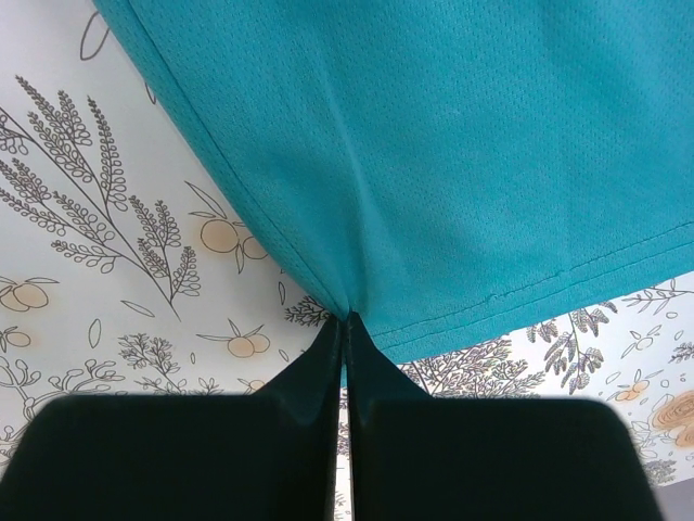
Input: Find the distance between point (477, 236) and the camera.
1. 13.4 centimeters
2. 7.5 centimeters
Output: 1
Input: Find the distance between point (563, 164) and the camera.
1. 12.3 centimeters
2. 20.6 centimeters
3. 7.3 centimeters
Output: 1
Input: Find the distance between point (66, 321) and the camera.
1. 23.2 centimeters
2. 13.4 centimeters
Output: 2
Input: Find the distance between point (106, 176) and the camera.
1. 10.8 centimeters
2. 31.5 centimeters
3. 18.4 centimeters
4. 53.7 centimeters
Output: 1
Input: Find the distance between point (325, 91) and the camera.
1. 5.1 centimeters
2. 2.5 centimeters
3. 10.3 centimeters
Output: 3
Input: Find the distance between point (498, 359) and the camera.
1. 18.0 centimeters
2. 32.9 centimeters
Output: 1
